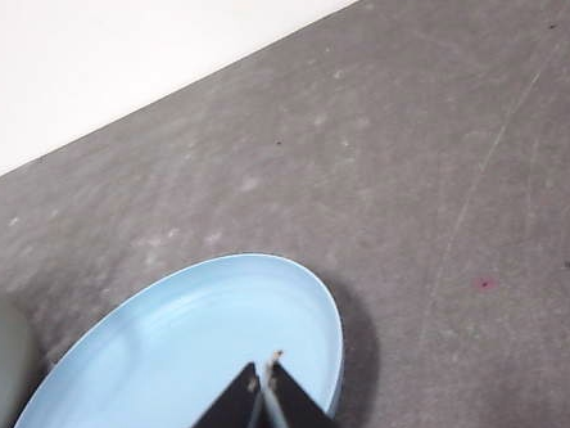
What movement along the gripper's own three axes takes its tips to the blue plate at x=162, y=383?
Getting the fingertips onto the blue plate at x=162, y=383 requires moving 5.8 cm left, 11.4 cm down and 17.4 cm forward.

